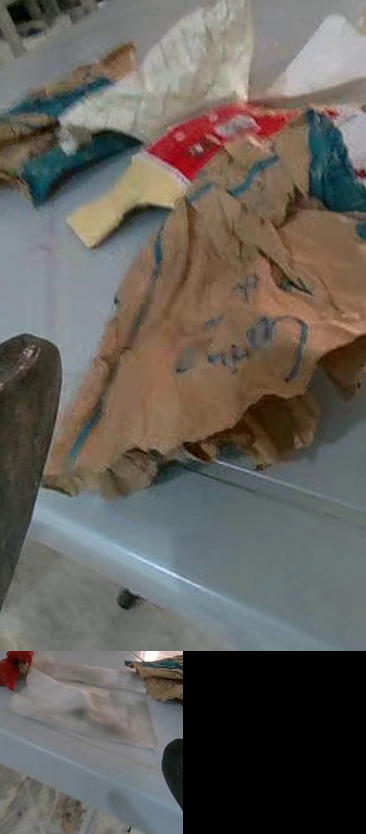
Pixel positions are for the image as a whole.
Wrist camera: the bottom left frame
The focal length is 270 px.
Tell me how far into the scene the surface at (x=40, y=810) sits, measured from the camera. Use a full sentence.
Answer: The camera's distance to the surface at (x=40, y=810) comes out to 41.1 in.
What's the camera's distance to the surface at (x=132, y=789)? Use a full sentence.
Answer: The depth of the surface at (x=132, y=789) is 8.6 in.
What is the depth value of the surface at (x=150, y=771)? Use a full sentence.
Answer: Seen from the camera, the surface at (x=150, y=771) lies at a depth of 9.4 in.
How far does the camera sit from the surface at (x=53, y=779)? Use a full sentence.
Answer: The camera is separated from the surface at (x=53, y=779) by 9.6 in.
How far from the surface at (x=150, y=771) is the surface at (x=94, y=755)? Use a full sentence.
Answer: As the crow flies, the surface at (x=94, y=755) to the surface at (x=150, y=771) is 1.9 in.
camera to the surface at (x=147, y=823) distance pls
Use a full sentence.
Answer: The photo places the surface at (x=147, y=823) at a depth of 8.7 in.
